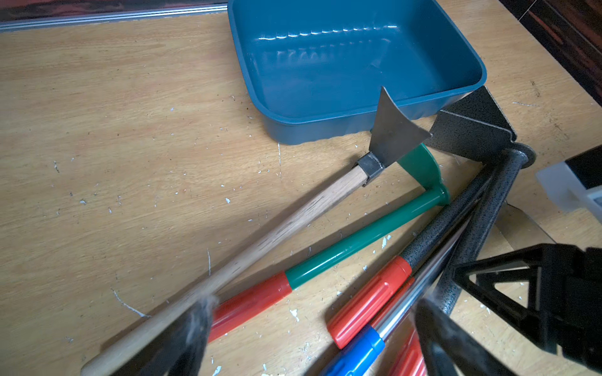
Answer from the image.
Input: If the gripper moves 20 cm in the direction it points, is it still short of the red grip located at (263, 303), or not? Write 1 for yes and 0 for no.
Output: 0
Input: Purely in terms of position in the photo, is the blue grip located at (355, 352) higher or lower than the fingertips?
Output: lower
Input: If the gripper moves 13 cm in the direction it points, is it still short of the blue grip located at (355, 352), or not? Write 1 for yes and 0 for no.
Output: 0
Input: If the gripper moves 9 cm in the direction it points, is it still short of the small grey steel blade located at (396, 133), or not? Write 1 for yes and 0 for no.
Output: 1
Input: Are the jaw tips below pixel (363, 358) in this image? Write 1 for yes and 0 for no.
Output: 0
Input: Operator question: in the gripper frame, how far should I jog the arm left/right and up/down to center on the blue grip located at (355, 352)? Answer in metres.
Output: right by 0.049; down by 0.141
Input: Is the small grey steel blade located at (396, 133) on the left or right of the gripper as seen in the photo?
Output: right
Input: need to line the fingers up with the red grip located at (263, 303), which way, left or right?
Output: left
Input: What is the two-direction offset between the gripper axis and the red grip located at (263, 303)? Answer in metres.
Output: left by 0.044; down by 0.110
